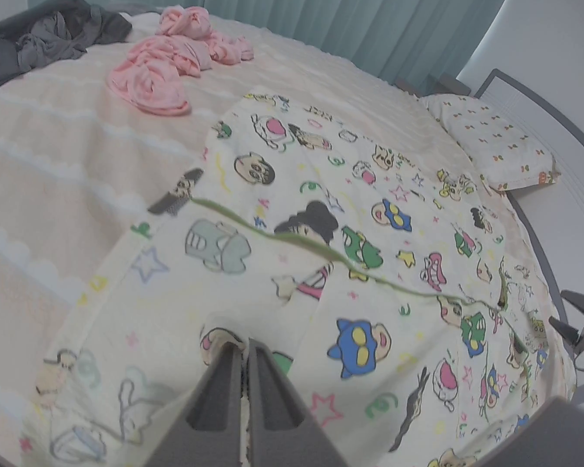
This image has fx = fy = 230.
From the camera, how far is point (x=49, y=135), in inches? 5.1 in from the camera.
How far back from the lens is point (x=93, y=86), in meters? Maybe 0.190 m.
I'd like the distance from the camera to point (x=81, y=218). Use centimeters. Maybe 11.2 cm.
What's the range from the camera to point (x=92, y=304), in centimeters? 9.3 cm.
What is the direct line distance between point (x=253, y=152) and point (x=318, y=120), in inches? The distance is about 5.8 in.
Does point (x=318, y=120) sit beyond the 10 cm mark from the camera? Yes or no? Yes
